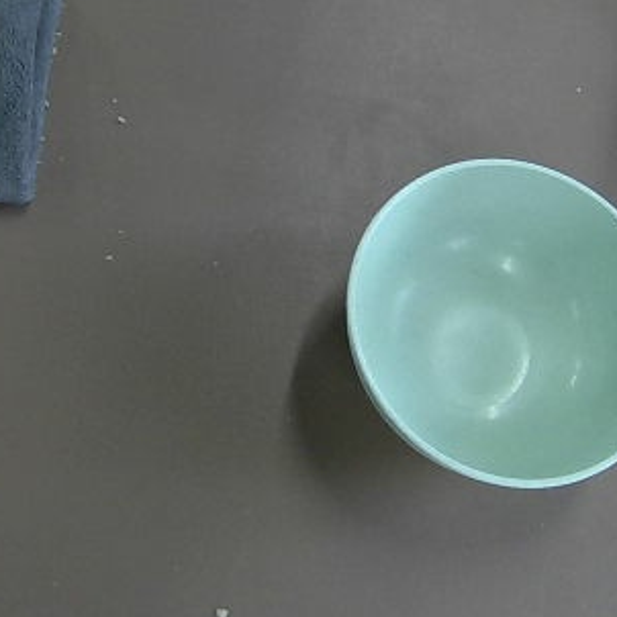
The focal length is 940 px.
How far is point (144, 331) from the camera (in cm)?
40.7
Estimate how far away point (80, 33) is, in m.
0.448
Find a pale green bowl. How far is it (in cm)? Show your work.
Location: (513, 317)
Edge pixels: (511, 162), (511, 485)
Size in the image = 485 − 162 = 323 px
Real size ≈ 13.2 cm
Depth = focal length × real size / size in the image = 940 × 13.2 / 323 = 38.4 cm
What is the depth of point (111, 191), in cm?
42.5
